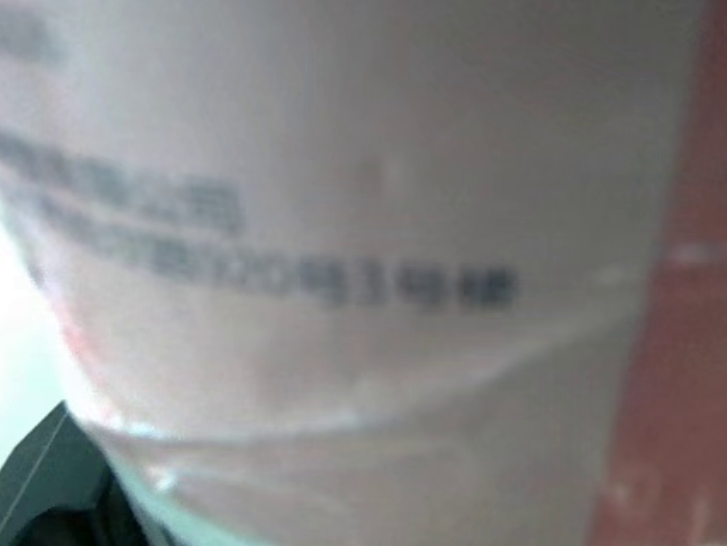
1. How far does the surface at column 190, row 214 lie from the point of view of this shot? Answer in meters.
Maybe 0.061 meters.
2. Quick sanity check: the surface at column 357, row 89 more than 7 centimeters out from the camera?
Nope.
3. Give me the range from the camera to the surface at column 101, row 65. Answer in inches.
Close to 2.4 inches.
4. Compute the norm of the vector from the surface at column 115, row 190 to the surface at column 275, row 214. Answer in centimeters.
They're about 1.8 centimeters apart.
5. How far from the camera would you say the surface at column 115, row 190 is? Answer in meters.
Maybe 0.066 meters.
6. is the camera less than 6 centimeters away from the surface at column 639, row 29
Yep.
